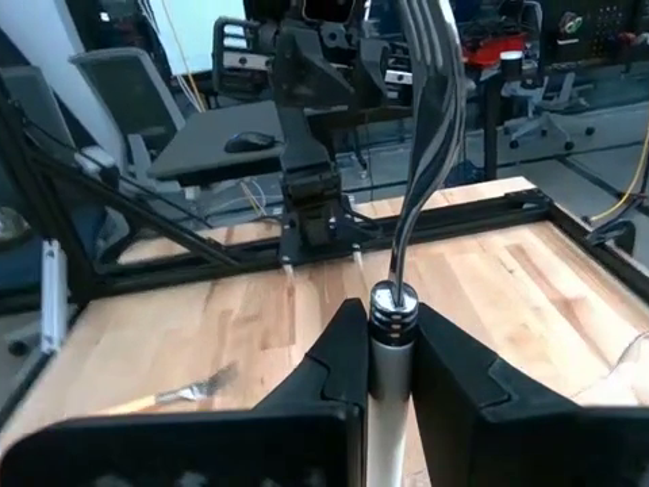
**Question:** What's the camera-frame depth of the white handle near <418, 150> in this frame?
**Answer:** Roughly 3.3 in

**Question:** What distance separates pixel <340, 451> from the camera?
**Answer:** Roughly 1.4 in

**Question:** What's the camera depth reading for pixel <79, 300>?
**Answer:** Roughly 27.1 in

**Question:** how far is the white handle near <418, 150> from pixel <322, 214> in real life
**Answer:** Roughly 22.8 in

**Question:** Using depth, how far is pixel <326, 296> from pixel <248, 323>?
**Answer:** Roughly 4.3 in

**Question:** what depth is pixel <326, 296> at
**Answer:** Roughly 23.6 in

